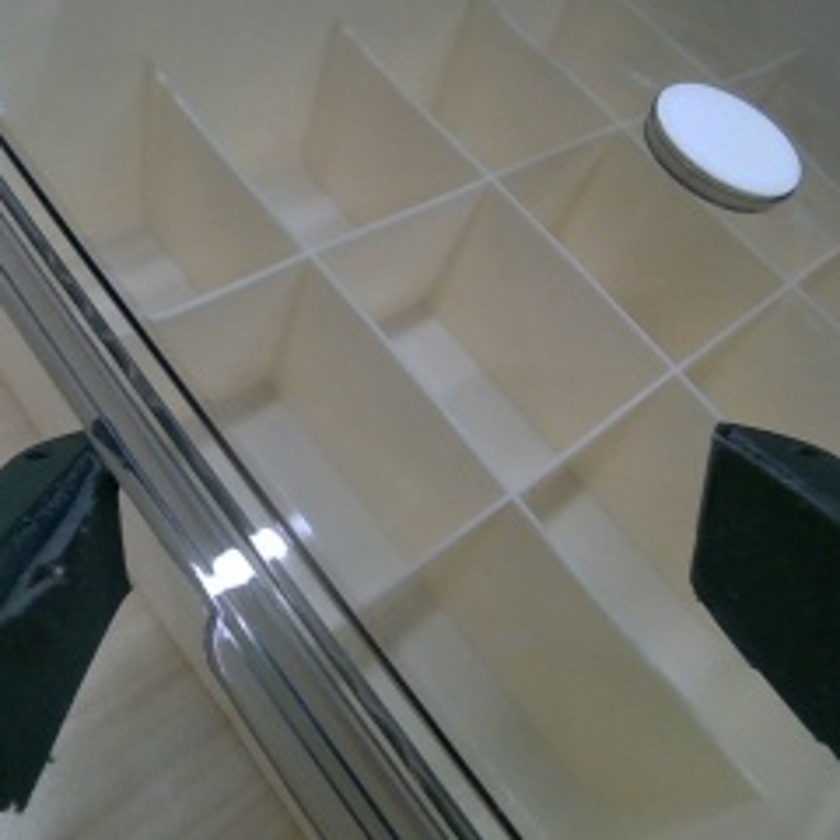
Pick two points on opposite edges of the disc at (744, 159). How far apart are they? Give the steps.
Actual size ≈ 3.4 cm
Endpoints: (651, 113), (795, 185)
Size in pixels = sqrt((795 - 651)^2 + (185 - 113)^2) = 161 px
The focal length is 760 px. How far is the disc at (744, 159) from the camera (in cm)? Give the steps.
Distance from the camera = focal length * actual size / size in pixels = 760 * 3.4 / 161 = 16.0 cm
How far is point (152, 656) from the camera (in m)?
0.156
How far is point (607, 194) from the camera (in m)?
0.224
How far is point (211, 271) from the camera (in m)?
0.187
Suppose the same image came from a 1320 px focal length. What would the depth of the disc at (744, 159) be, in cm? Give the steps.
Distance from the camera = focal length * actual size / size in pixels = 1320 * 3.4 / 161 = 27.9 cm
